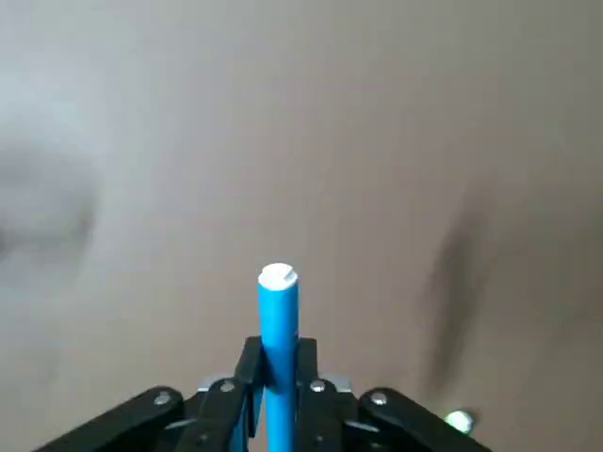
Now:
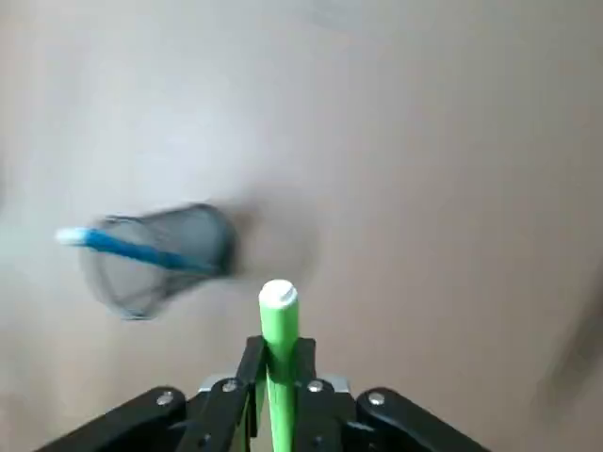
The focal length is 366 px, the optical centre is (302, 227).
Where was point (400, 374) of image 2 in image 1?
[207, 351]
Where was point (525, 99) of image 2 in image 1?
[315, 37]
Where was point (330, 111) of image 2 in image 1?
[105, 34]
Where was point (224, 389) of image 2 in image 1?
on the gripper
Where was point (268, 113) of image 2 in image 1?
[17, 27]
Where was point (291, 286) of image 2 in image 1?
moved
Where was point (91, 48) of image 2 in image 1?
out of view
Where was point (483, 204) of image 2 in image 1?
[281, 151]
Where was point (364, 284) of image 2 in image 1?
[159, 251]
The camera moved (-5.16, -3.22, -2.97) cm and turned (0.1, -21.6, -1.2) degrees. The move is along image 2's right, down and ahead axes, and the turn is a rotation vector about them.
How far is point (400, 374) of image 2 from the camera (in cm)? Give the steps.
In image 1: (207, 351)
Lens distortion: small
With the camera's turn undone = (207, 351) rotated by (-0.1, 21.6, 1.2) degrees = (345, 348)
Parallax in x = 345 - 400 = -55 px
Pixels from centre = 345 - 302 = 43 px
Depth = (focal length * move right - pixels from centre * move ahead) / parallax = (366 * (-5.16) - 43 * (-2.97)) / (-55) = (-1888.56 - (-127.71)) / (-55) = -1760.85 / (-55) = 32.0 cm
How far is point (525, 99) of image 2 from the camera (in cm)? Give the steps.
In image 1: (315, 37)
Lens distortion: small
With the camera's turn undone = (315, 37) rotated by (-0.1, 21.6, 1.2) degrees = (467, 22)
Parallax in y = 22 - 99 = -77 px
Pixels from centre = 22 - 227 = -205 px
Depth = (focal length * move down - pixels from centre * move ahead) / parallax = (366 * (-3.22) - (-205) * (-2.97)) / (-77) = (-1178.52 - 608.85) / (-77) = -1787.37 / (-77) = 23.2 cm
